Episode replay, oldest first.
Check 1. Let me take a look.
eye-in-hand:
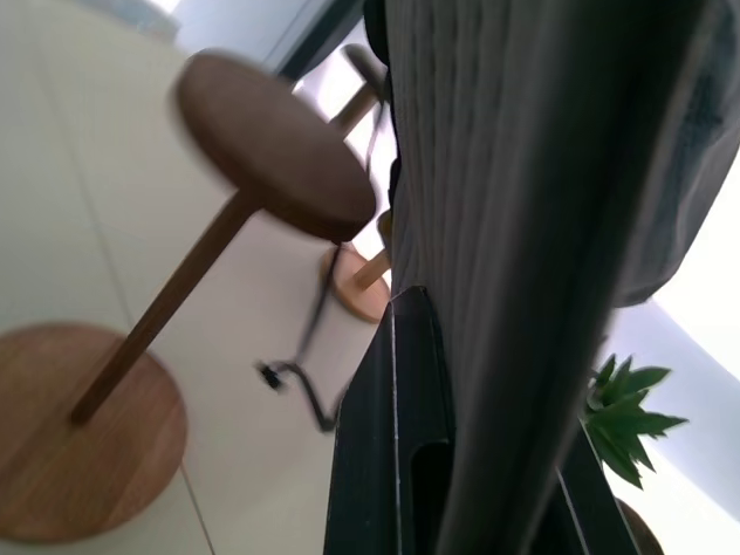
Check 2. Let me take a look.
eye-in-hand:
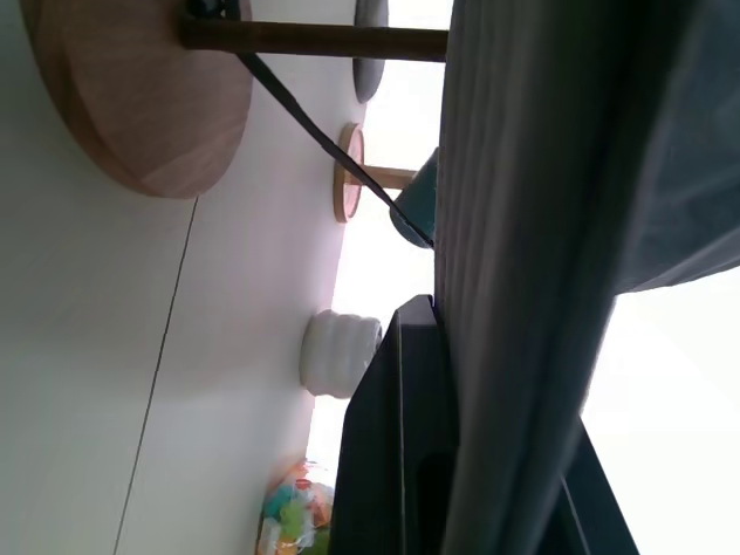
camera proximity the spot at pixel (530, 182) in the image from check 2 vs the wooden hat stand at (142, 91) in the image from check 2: the spot at pixel (530, 182) in the image from check 2
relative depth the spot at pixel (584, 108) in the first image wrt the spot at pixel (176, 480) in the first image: -331 millimeters
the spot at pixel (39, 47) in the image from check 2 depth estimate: 120 millimeters
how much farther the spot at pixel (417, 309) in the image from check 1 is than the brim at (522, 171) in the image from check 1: 23 millimeters
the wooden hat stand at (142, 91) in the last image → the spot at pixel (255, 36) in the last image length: 48 millimeters
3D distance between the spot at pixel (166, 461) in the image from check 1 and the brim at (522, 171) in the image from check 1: 402 millimeters
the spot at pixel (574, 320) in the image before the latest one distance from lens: 54 millimeters
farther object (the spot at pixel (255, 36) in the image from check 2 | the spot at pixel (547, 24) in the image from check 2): the spot at pixel (255, 36) in the image from check 2
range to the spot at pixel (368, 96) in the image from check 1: 611 millimeters
